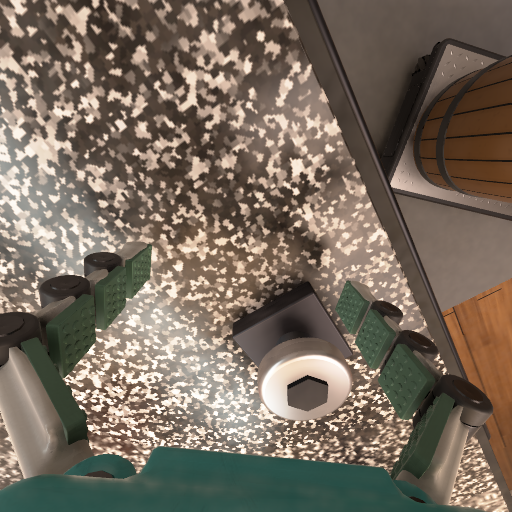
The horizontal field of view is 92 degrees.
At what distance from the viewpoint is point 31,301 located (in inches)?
7.15

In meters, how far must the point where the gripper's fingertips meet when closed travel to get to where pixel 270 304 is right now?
0.047

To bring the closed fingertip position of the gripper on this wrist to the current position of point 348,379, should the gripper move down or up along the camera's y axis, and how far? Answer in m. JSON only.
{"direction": "down", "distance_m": 0.062}

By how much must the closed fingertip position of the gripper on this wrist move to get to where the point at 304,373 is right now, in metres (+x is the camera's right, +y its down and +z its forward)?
(0.033, 0.056, -0.003)

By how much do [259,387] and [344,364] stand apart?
54 mm

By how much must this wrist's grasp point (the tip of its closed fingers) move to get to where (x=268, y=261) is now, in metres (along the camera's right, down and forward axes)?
(0.013, -0.010, 0.029)

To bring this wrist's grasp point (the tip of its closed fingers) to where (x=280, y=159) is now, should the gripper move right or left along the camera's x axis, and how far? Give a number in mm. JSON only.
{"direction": "right", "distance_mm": 19}

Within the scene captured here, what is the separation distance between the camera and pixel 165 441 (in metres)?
0.250

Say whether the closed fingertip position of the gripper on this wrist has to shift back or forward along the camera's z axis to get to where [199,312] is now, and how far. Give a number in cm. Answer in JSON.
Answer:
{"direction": "forward", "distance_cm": 4.3}

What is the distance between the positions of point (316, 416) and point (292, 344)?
0.056m

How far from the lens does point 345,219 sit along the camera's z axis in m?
0.169

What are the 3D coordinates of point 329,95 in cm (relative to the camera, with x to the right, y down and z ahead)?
(5.1, -11.2, 17.1)

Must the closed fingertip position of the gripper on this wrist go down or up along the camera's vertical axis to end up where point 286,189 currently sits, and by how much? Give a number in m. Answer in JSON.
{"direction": "up", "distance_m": 0.057}

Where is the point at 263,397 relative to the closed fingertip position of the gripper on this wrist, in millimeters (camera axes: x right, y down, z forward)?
(8, 74, 3)

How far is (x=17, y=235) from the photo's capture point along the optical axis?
162 mm

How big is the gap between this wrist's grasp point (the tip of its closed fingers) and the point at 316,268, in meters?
0.059

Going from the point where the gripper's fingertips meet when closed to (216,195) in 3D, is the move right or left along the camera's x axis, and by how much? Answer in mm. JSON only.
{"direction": "left", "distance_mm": 22}

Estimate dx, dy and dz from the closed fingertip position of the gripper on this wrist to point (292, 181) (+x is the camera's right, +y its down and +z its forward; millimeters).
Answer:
(27, -62, 9)

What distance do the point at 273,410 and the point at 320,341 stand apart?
0.054 metres

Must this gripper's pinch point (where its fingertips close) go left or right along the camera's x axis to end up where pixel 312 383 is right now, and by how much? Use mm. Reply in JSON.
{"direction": "right", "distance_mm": 37}
